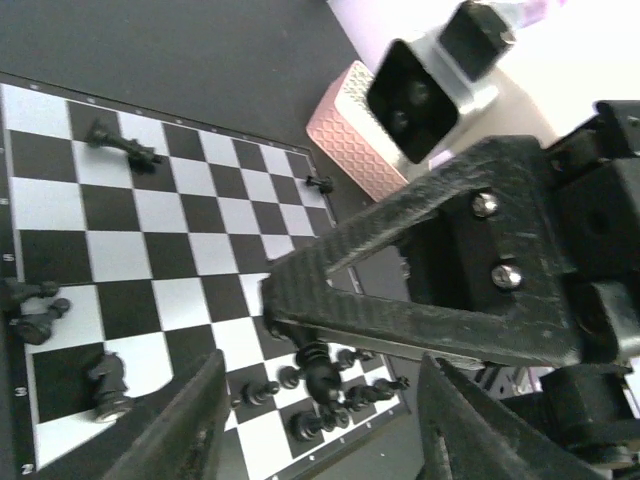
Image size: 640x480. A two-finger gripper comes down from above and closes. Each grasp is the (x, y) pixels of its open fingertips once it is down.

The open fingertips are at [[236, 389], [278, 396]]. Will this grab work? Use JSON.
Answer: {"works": true}

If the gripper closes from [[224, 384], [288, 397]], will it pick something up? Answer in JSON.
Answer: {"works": true}

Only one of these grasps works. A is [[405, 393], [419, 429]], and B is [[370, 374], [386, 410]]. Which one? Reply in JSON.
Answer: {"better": "B", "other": "misses"}

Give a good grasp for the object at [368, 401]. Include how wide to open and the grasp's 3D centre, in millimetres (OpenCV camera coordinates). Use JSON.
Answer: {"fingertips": [[370, 372], [386, 415]], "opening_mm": 35, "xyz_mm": [45, 121, 314]}

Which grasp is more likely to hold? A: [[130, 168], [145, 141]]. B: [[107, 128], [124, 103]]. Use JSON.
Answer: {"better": "A", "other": "misses"}

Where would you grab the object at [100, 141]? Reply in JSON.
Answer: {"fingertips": [[112, 166], [132, 132]]}

